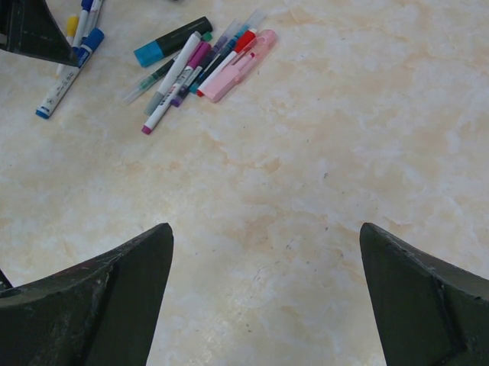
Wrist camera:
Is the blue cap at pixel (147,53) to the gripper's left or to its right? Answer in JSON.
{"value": "left"}
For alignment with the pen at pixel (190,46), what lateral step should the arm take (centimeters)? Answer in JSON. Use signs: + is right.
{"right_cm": -10.0}
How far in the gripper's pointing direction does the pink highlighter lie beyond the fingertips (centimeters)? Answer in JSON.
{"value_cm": 28.4}
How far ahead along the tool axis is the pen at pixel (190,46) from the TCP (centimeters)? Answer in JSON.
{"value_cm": 31.5}
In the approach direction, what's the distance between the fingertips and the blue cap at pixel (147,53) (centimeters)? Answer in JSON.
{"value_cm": 31.7}
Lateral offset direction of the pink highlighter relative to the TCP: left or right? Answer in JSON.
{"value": "left"}
